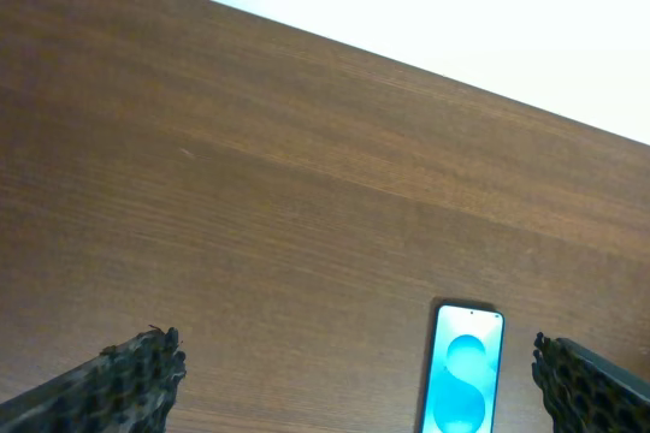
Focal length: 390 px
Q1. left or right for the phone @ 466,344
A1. right

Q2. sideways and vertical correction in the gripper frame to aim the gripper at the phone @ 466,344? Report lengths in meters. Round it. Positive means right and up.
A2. 0.10, -0.23

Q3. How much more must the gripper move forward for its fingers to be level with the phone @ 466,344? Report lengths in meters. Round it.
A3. 0.24

